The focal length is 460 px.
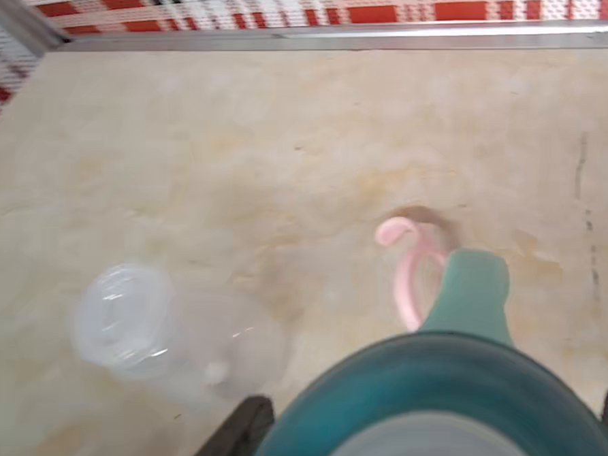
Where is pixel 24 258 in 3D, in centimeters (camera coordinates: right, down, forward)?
(-27.5, 2.4, 58.2)

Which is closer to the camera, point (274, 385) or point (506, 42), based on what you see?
point (274, 385)

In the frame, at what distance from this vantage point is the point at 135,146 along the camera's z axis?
0.601 m

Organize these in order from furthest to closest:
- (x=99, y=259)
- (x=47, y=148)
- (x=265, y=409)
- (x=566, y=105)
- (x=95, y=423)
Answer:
(x=47, y=148) → (x=99, y=259) → (x=95, y=423) → (x=566, y=105) → (x=265, y=409)

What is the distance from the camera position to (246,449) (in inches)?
3.77

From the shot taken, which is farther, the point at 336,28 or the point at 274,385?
the point at 336,28

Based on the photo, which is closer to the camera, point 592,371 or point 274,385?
point 592,371

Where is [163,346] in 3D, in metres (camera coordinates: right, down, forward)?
(-0.074, 0.061, 0.305)

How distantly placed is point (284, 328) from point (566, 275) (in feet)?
0.775

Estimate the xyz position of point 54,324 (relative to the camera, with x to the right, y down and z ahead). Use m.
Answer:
(-0.219, 0.079, 0.522)

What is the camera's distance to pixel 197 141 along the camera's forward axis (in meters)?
0.564

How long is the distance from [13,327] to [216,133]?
25.0 centimetres

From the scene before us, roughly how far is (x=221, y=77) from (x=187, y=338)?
373 mm

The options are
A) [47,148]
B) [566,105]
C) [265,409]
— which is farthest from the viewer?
[47,148]

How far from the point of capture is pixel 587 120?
37.3cm

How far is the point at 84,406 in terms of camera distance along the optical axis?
0.463 meters

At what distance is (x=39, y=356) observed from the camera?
0.510m

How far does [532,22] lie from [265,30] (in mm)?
365

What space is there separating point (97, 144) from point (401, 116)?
1.233 ft

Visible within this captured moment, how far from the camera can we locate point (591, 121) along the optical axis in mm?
370

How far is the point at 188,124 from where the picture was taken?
1.919 feet

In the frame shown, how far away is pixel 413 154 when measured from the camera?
0.436 meters
